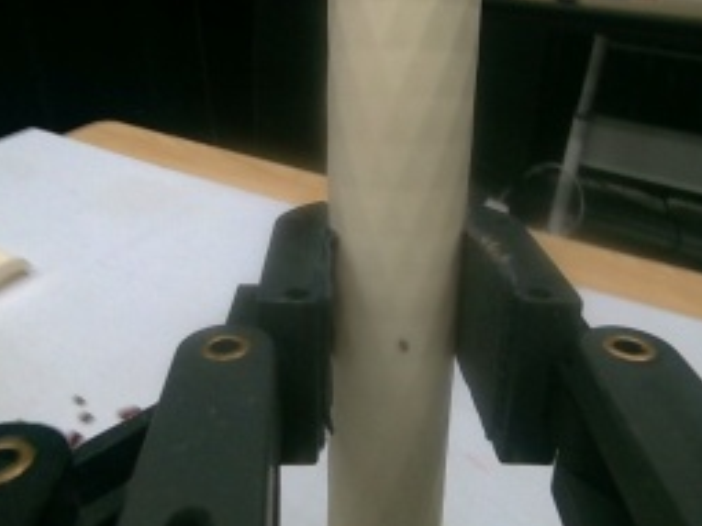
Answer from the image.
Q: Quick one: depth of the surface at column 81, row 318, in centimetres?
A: It's 39.4 cm away.
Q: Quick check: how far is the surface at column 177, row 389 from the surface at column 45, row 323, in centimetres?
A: Looks like 37.2 cm.
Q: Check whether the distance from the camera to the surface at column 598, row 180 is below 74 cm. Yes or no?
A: no
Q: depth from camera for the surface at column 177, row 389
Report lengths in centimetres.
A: I'd say 6.6 cm.
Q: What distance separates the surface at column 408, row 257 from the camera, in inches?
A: Maybe 3.6 in.
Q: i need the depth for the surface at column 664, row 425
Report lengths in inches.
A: Looks like 2.4 in.
